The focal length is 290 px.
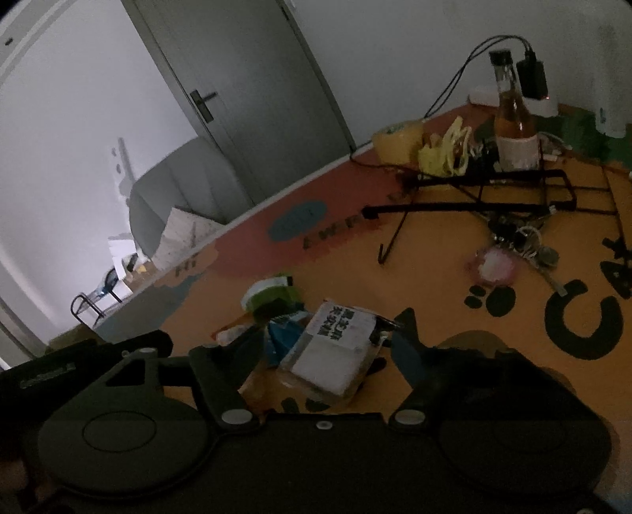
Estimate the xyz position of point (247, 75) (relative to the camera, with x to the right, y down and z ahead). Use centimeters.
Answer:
(-46.5, -112.4, 150.5)

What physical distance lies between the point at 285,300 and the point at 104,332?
17.68 inches

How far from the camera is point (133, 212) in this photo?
93.0cm

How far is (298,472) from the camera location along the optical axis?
1.63 inches

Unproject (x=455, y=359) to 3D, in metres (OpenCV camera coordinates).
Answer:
(0.041, 0.031, 0.084)

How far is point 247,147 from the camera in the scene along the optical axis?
1.735 meters

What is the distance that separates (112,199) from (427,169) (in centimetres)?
200.8

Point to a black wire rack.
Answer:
(492,207)

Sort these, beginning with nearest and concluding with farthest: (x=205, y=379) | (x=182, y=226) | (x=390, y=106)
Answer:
1. (x=205, y=379)
2. (x=182, y=226)
3. (x=390, y=106)

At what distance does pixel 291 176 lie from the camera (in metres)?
1.922

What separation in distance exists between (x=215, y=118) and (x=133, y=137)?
554mm

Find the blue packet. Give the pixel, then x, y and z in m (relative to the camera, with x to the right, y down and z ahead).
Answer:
(284, 336), at (-0.030, 0.058, 0.220)

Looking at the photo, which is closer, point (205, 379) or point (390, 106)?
point (205, 379)

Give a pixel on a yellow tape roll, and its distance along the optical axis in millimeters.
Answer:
(395, 142), 369 millimeters

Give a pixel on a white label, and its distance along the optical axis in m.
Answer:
(336,348), 0.192 m

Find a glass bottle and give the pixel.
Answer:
(513, 118)

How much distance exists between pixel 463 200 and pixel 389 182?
121 mm

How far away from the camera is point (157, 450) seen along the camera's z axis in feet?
0.133

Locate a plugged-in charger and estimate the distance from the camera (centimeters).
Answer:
(533, 79), 31.4 centimeters

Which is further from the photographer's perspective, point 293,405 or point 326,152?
point 326,152

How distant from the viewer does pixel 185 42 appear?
126.8cm

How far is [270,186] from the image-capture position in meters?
1.916

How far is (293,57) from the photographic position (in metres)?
1.516
